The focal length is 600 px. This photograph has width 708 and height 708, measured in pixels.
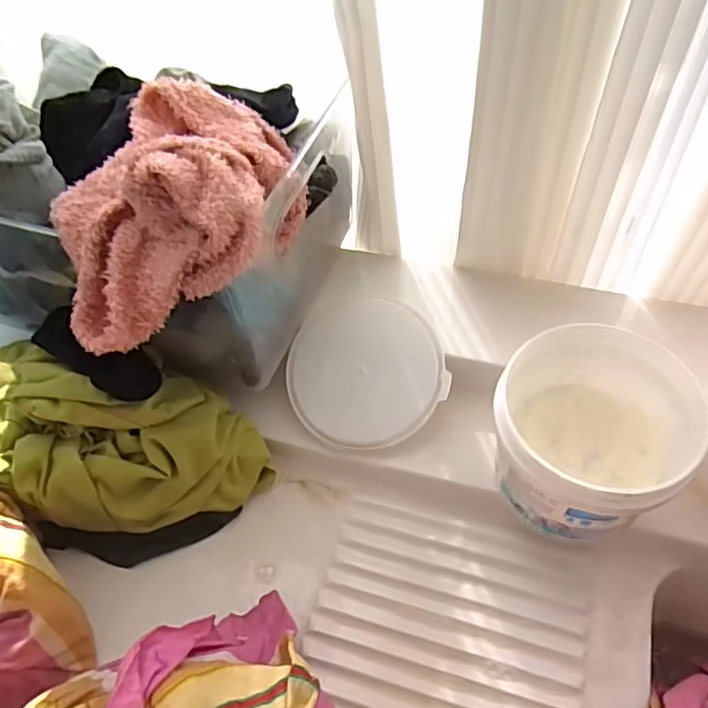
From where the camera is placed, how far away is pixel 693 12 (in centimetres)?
31.3

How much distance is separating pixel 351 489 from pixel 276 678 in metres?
0.19

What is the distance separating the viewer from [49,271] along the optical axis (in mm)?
443

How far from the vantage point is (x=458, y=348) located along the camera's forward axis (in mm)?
483

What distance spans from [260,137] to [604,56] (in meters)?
0.22

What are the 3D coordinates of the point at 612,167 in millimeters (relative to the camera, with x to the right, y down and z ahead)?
(173, -125, 404)

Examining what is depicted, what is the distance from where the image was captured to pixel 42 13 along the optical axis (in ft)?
1.89

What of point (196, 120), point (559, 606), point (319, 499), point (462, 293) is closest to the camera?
point (196, 120)

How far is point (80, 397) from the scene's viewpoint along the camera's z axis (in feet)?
1.31

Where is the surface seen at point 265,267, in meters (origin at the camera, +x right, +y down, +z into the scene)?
(-0.059, -0.058, 0.408)

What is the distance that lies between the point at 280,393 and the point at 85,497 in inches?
6.32

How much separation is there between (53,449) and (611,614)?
0.40 m

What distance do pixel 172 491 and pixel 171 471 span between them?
1.7cm

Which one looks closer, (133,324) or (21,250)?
(133,324)

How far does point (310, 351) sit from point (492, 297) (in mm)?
174

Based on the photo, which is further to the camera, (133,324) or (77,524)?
(77,524)

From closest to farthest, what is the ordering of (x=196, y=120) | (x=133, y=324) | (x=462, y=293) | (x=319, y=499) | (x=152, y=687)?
(x=152, y=687)
(x=133, y=324)
(x=196, y=120)
(x=319, y=499)
(x=462, y=293)

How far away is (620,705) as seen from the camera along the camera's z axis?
0.37 metres

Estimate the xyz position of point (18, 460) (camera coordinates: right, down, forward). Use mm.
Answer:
(-223, 71, 403)

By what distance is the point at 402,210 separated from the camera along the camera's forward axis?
51.4 cm

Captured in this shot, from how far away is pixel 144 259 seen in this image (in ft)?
1.13

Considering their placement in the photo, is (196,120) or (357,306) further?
(357,306)

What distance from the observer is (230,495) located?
17.89 inches
